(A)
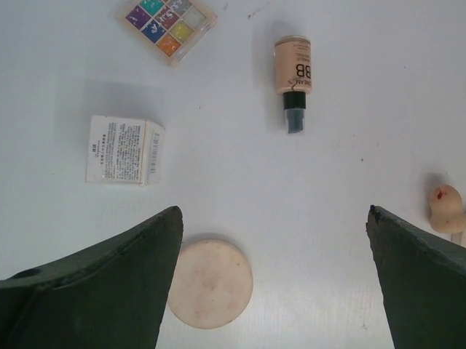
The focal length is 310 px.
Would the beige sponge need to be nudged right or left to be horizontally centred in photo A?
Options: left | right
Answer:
left
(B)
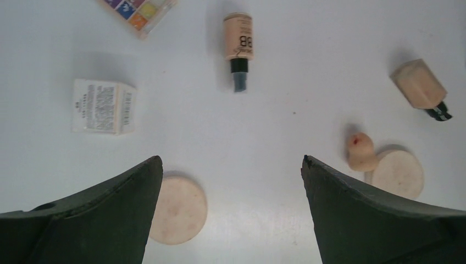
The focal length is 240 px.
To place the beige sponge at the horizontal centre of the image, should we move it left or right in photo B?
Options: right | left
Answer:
left
